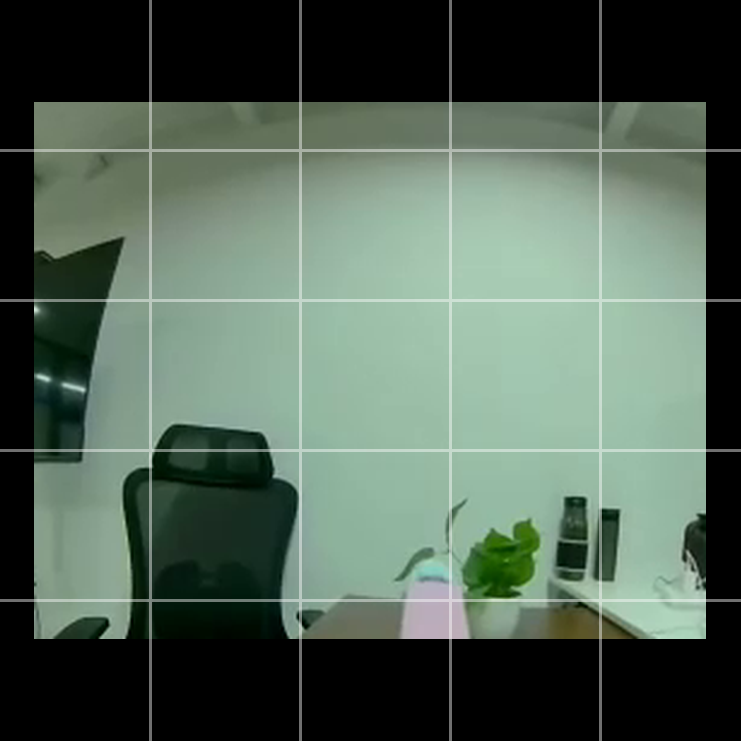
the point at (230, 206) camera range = 1.60 m
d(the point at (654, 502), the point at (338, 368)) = 1.12 m
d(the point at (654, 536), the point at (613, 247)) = 1.05 m
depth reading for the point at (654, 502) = 0.89 m
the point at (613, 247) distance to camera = 1.24 m
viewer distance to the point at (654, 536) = 0.85 m
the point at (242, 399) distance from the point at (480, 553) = 0.99 m
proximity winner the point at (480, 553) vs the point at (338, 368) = The point at (480, 553)
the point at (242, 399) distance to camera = 1.26 m
